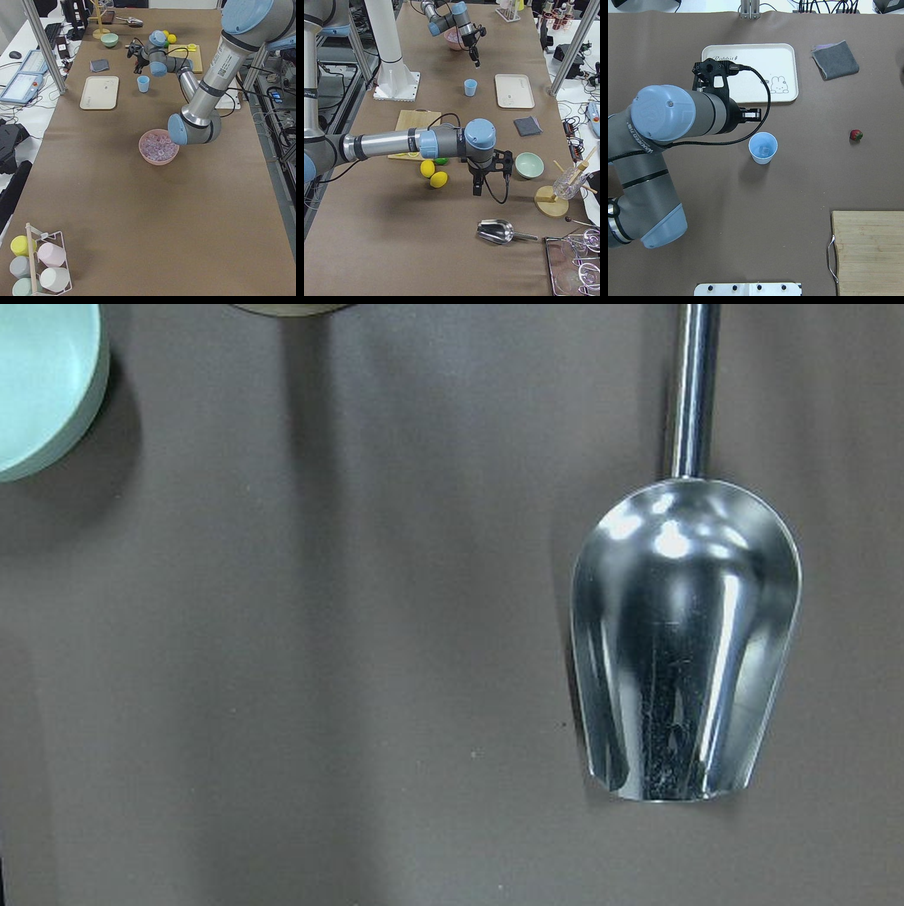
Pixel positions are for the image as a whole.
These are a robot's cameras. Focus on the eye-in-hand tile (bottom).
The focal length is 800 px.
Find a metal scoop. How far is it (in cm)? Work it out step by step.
Position in the image: (684, 657)
Opposite edges: (592, 530), (789, 530)
Size in pixels = 789 - 592 = 197 px
Real size ≈ 7.9 cm
Distance from the camera = focal length · real size / size in pixels = 800 · 7.9 / 197 = 32.1 cm
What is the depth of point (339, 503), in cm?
40.2
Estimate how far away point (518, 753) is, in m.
0.384
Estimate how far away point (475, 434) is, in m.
0.398
